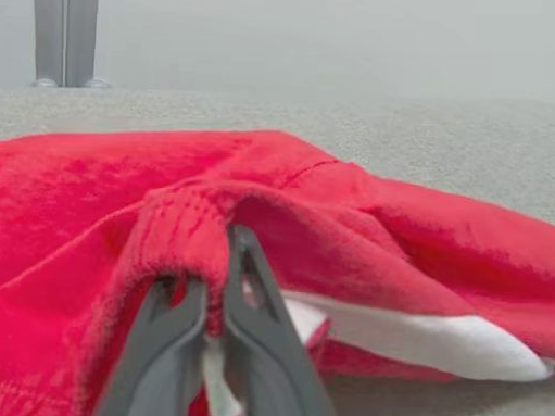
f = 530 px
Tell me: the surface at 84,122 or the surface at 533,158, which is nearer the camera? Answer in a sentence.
Of the surface at 84,122 and the surface at 533,158, the camera is closer to the surface at 84,122.
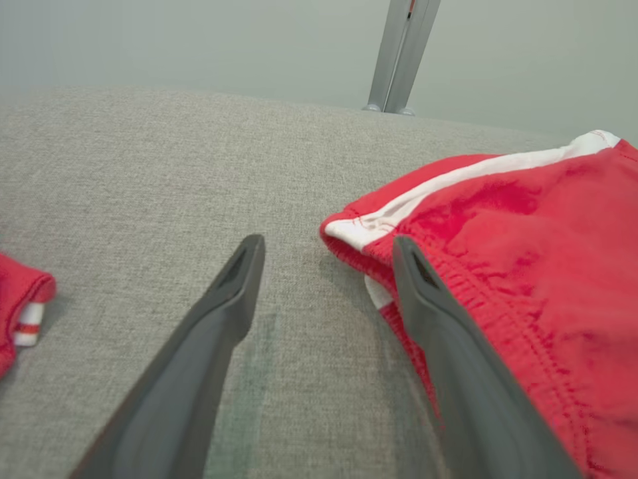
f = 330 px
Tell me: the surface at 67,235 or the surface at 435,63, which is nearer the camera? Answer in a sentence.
Of the surface at 67,235 and the surface at 435,63, the camera is closer to the surface at 67,235.
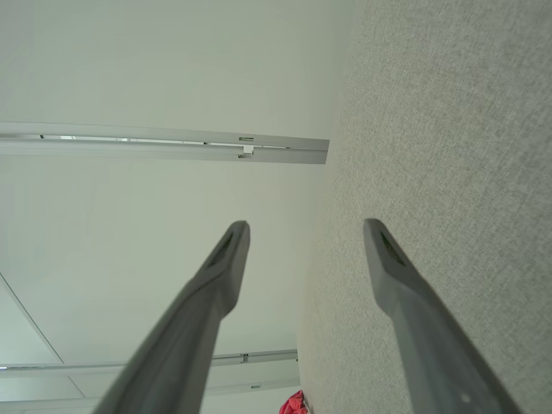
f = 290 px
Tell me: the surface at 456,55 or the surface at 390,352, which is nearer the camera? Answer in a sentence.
Of the surface at 456,55 and the surface at 390,352, the camera is closer to the surface at 456,55.
